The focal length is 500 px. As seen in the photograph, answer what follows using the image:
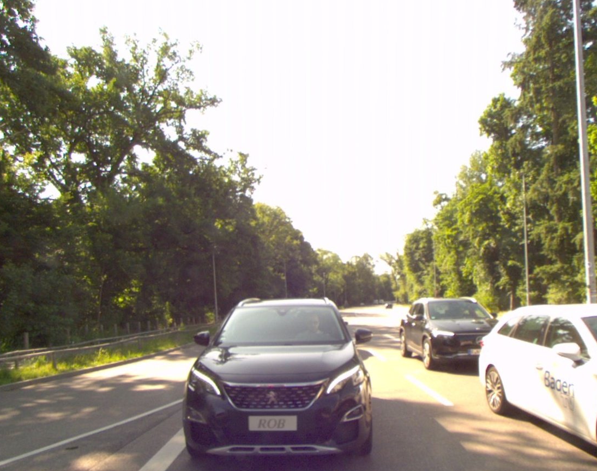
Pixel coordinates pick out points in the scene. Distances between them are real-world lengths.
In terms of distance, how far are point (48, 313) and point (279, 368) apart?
67.1ft

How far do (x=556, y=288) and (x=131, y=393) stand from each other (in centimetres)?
3679

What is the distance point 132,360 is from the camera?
15.9m

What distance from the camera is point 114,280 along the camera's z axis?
35.9 meters

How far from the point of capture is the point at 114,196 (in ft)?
97.1

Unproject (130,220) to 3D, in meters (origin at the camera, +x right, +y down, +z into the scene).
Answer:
(-9.83, -0.72, 29.38)

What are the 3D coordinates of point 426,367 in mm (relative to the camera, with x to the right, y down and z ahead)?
(2808, 2949, 10686)

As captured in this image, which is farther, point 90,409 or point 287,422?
point 90,409

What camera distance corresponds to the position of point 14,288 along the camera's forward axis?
20.0 metres

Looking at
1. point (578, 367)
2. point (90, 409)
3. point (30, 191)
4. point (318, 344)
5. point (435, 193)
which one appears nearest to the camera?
point (578, 367)

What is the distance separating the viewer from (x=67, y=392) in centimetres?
1059

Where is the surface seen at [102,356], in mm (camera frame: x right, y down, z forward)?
(-6995, 4348, 17166)

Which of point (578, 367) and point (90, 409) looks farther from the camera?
point (90, 409)

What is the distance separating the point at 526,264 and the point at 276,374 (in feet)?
147

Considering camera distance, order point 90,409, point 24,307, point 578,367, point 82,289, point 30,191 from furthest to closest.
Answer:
1. point 82,289
2. point 30,191
3. point 24,307
4. point 90,409
5. point 578,367

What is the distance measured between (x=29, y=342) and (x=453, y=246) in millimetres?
57791

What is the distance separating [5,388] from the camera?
11.1 metres

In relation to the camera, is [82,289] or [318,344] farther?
[82,289]

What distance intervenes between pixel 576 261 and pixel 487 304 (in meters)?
14.8

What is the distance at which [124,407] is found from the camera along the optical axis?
8.44m

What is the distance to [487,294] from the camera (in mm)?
51934

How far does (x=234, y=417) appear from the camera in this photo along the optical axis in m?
3.93

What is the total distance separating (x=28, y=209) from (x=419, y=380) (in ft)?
67.4
